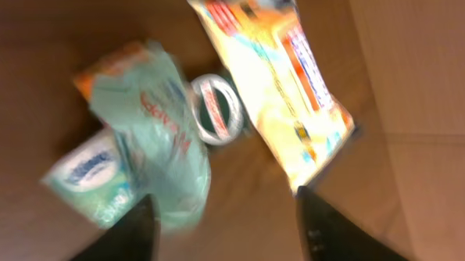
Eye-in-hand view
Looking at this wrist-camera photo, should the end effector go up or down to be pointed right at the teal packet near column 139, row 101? up
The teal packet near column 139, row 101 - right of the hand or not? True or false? false
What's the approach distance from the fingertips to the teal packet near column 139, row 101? 3.4 inches
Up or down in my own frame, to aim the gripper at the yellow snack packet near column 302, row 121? down
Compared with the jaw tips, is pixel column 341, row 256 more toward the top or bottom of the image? bottom
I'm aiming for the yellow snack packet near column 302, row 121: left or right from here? right
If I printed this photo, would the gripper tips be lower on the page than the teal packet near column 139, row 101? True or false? true
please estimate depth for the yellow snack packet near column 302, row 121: 10.0 inches
